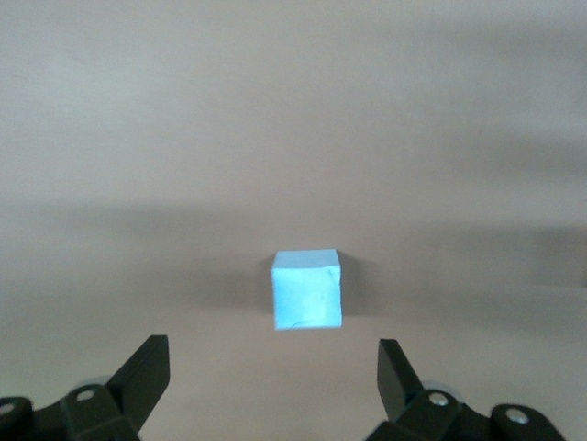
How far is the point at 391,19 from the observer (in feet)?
1.060

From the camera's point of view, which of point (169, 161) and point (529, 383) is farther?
point (529, 383)

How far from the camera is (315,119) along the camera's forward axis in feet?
1.127

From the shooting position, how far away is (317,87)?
0.337 meters

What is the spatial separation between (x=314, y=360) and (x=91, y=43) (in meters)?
0.394

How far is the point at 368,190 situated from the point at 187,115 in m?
0.193

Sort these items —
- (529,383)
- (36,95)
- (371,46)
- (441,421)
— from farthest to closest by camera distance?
1. (529,383)
2. (36,95)
3. (371,46)
4. (441,421)

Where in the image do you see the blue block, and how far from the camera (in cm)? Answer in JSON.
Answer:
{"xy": [306, 289], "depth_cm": 30.6}

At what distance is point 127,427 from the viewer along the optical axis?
0.083m

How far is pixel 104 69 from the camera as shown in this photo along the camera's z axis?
343 millimetres

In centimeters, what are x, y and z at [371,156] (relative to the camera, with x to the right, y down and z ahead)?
(7.3, -6.6, 34.8)

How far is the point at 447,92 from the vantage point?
333 millimetres

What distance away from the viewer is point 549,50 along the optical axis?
32.3cm

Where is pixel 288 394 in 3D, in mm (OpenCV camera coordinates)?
(-9, 193, 402)

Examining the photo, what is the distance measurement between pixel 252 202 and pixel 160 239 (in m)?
0.107

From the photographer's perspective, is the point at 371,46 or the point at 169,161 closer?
the point at 371,46

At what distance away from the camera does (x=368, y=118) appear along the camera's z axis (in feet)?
1.119

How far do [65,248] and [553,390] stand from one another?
1.812ft
